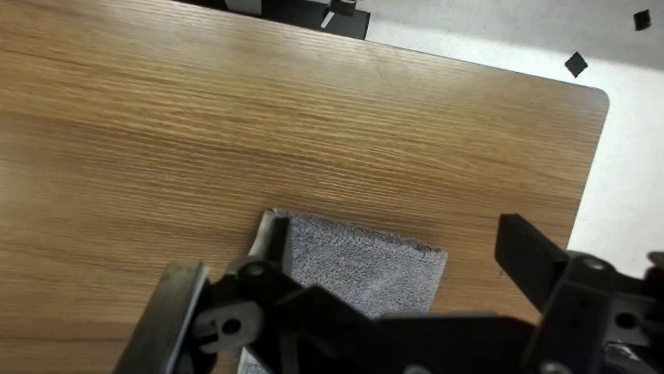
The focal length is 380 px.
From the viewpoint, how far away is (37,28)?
0.985ft

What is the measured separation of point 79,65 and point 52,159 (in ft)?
0.27

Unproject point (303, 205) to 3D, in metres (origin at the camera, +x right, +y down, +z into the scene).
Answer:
(-0.030, 0.017, 0.367)

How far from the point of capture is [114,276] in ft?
1.16

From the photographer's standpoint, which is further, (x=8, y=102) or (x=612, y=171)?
(x=612, y=171)

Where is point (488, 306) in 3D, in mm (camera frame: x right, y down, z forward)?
(172, 131, 424)

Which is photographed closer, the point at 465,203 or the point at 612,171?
the point at 465,203

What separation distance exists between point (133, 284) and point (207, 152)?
145 millimetres

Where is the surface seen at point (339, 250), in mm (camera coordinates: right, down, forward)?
(5, 61, 374)

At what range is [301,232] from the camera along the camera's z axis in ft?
1.20

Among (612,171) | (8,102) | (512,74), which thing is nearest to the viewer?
(8,102)

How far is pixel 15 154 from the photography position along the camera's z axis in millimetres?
319

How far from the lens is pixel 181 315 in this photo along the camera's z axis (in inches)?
3.67

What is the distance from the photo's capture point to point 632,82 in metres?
1.13

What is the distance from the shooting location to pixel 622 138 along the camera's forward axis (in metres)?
1.16

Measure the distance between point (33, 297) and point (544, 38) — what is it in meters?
1.25

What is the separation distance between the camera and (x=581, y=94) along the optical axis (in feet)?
1.24

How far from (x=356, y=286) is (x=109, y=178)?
250 millimetres

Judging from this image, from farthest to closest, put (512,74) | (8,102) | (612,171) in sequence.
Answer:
1. (612,171)
2. (512,74)
3. (8,102)

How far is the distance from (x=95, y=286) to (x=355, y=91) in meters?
0.30

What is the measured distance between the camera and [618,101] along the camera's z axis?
113.6cm

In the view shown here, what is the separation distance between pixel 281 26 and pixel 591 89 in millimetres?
307
